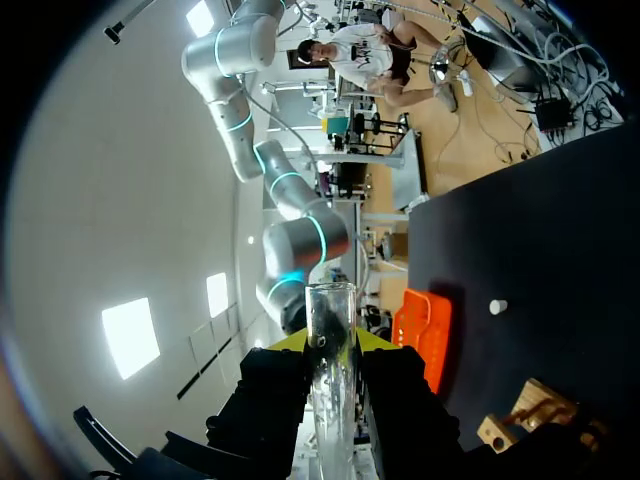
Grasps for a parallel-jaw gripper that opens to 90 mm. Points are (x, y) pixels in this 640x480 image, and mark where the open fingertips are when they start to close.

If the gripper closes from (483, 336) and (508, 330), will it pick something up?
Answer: No

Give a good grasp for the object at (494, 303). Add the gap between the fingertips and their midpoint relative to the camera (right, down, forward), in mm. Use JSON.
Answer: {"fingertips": [[500, 292], [503, 319]], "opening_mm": 43, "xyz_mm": [266, 86, 243]}

